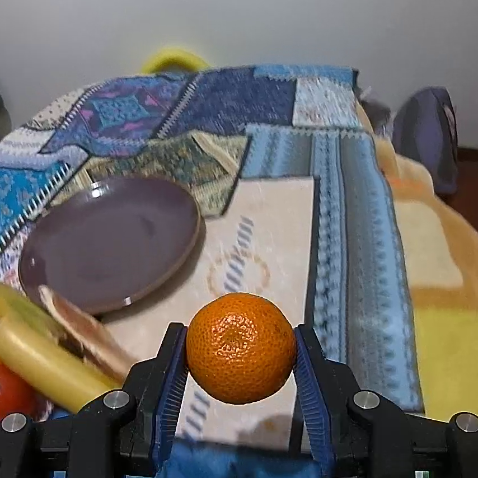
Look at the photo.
With the plate near (106,247) as reference, camera depth of the large orange near (239,341): closer.
In image terms, the vertical direction the large orange near (239,341) must move to reach the plate near (106,247) is up.
Moving the large orange near (239,341) over to the plate near (106,247) requires a horizontal shift in the frame to the left.
